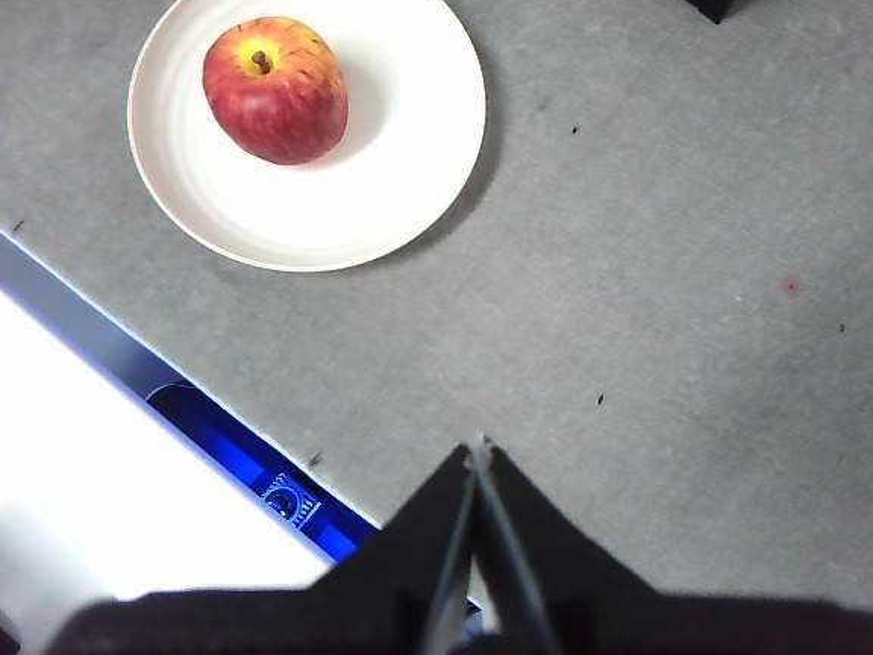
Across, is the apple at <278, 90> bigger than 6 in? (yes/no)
no

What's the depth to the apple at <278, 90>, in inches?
About 13.4 in from the camera.

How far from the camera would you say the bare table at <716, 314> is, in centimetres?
The camera is 39.8 cm from the bare table at <716, 314>.

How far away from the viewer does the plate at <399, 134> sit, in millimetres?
Roughly 408 mm.

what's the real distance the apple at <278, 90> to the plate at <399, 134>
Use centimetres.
approx 8.4 cm

